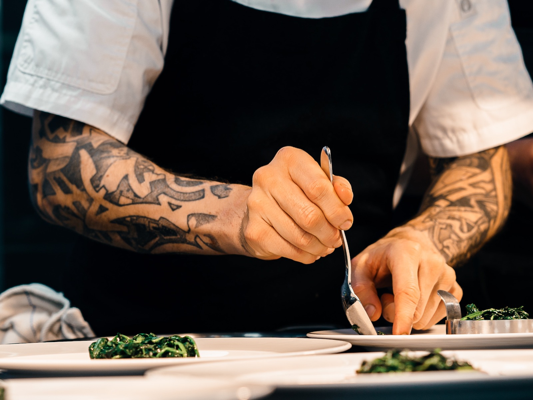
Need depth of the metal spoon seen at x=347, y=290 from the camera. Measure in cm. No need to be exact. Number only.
86
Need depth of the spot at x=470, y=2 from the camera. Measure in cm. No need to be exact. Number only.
125
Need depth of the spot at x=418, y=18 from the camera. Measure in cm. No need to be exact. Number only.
121
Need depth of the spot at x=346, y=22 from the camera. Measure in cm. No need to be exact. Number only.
115
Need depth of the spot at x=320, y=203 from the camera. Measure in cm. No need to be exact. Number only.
79
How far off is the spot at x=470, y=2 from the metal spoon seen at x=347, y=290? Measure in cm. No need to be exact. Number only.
59
